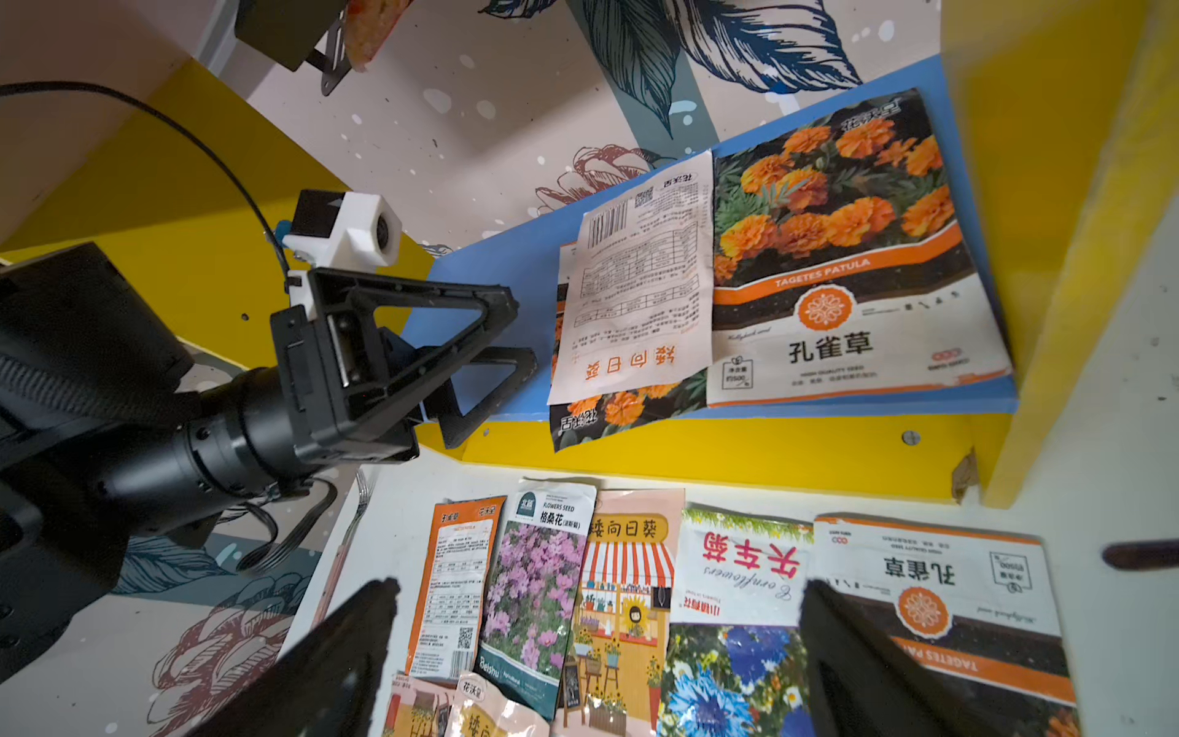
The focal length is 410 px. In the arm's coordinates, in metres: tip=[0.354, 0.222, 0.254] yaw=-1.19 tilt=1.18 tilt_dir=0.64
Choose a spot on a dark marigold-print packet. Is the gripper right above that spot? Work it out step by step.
Dark marigold-print packet: pixel (612, 412)
Where the gripper would land: (798, 662)
Error right in the picture ≈ -0.046 m
Error up in the picture ≈ 0.109 m
Picture right, in the arm's axes = (cos(yaw), sin(yaw)) = (cos(-1.19), sin(-1.19)) = (0.372, -0.928)
Picture up, in the arm's axes = (-sin(yaw), cos(yaw)) = (0.928, 0.372)
Move = error right × picture right + error up × picture up = -0.046 × (0.372, -0.928) + 0.109 × (0.928, 0.372) = (0.084, 0.083) m
Target = tip + move = (0.354, 0.222) + (0.084, 0.083) = (0.438, 0.305) m
Distance to move = √(0.084² + 0.083²) = 0.118 m
Lined up (within 0.02 m)? 0.118 ≥ 0.02, so no
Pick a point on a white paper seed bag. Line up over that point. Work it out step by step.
White paper seed bag: pixel (637, 280)
Where the gripper would land: (798, 662)
Error right in the picture ≈ -0.020 m
Error up in the picture ≈ 0.192 m
Picture right, in the arm's axes = (cos(yaw), sin(yaw)) = (cos(-1.19), sin(-1.19)) = (0.372, -0.928)
Picture up, in the arm's axes = (-sin(yaw), cos(yaw)) = (0.928, 0.372)
Move = error right × picture right + error up × picture up = -0.020 × (0.372, -0.928) + 0.192 × (0.928, 0.372) = (0.171, 0.090) m
Target = tip + move = (0.354, 0.222) + (0.171, 0.090) = (0.525, 0.312) m
Distance to move = √(0.171² + 0.090²) = 0.193 m
Already lined up (within 0.02 m)? 0.193 ≥ 0.02, so no
